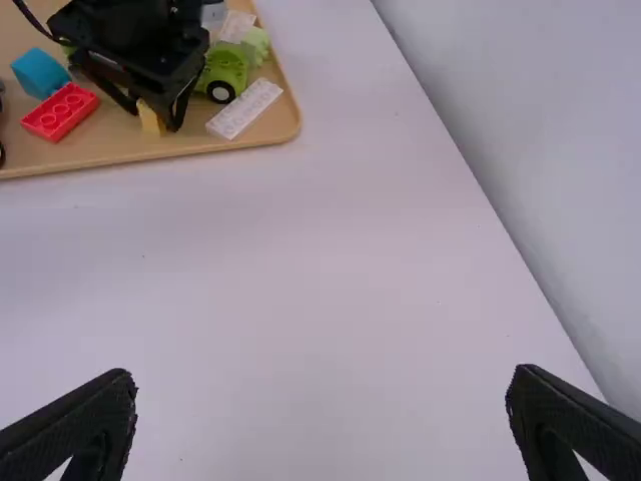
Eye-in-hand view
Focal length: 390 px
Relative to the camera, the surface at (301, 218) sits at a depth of 0.37 m.
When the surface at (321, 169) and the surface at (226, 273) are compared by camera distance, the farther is the surface at (321, 169).
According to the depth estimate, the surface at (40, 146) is 0.35 m from the camera.
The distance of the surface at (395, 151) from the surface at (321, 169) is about 0.09 m.
